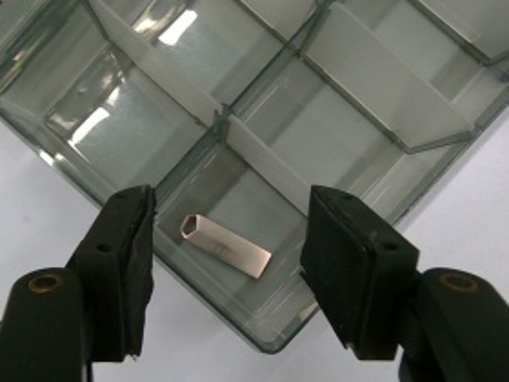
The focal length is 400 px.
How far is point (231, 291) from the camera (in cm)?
16.7
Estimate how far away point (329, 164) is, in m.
0.17
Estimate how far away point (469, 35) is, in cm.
15.9
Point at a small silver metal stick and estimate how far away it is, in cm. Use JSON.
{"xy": [226, 246], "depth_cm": 16.5}
